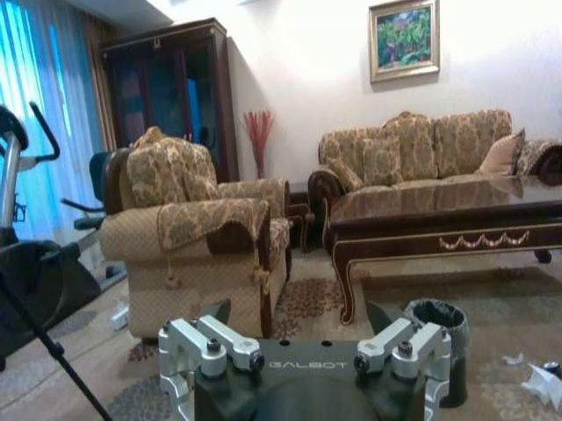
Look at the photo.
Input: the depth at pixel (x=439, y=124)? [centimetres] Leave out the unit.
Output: 311.6
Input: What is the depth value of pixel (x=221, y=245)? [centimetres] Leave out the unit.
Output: 147.9
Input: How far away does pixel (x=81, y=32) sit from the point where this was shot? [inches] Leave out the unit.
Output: 133.1
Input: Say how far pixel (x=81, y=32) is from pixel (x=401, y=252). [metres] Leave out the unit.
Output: 3.982
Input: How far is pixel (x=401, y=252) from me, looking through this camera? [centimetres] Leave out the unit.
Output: 163.0
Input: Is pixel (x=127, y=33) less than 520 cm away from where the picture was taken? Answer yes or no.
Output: Yes.
